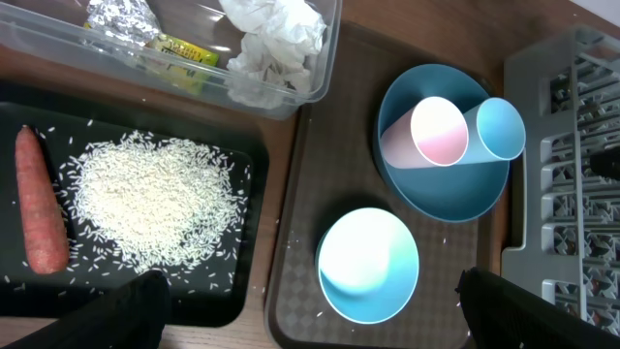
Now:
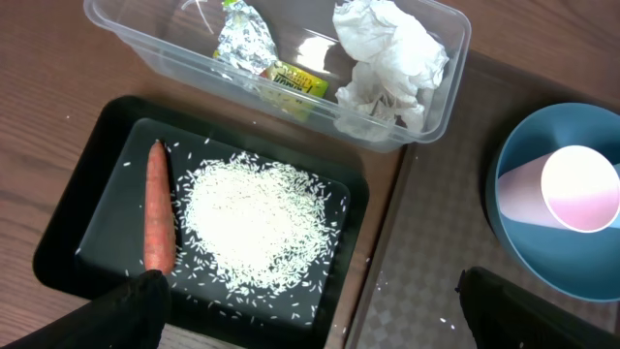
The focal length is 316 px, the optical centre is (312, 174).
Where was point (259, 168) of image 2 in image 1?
[155, 146]
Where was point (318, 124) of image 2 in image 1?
[212, 96]
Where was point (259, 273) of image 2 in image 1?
[169, 251]
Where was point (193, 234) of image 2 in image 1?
[87, 223]
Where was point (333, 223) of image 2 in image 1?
[240, 191]
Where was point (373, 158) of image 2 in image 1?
[271, 126]
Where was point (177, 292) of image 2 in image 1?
[78, 287]
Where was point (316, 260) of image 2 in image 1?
[227, 229]
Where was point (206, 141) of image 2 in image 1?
[89, 122]
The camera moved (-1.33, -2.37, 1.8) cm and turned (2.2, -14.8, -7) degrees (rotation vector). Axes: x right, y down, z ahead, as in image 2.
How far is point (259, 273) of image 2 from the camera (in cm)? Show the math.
Same point in image 1: (169, 251)
Lens distortion: small
Corrected for the turn = (169, 251) rotated by (-2.2, 14.8, 7) degrees = (250, 245)
Shift in y = 245 − 273 = -28 px
Pixels from centre = 245 − 174 = 71 px
Depth = (focal length × move down − pixels from centre × move ahead) / shift = (316 × (-2.37) − 71 × 1.8) / (-28) = (-748.92 − 127.8) / (-28) = -876.72 / (-28) = 31.3 cm
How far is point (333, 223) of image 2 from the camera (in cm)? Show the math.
Same point in image 1: (240, 191)
Lens distortion: small
Corrected for the turn = (240, 191) rotated by (-2.2, 14.8, 7) degrees = (320, 199)
Shift in y = 199 − 223 = -24 px
Pixels from centre = 199 − 174 = 25 px
Depth = (focal length × move down − pixels from centre × move ahead) / shift = (316 × (-2.37) − 25 × 1.8) / (-24) = (-748.92 − 45) / (-24) = -793.92 / (-24) = 33.1 cm
